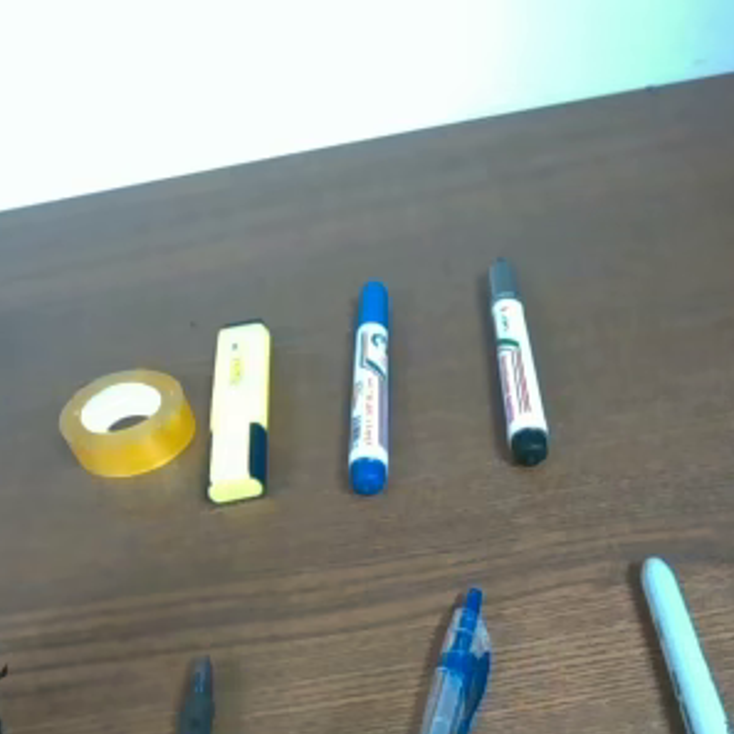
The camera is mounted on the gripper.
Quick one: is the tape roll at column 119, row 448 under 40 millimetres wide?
No
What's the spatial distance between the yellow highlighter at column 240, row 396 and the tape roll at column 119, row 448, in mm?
56
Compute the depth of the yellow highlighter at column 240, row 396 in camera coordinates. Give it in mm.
359
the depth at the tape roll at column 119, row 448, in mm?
345
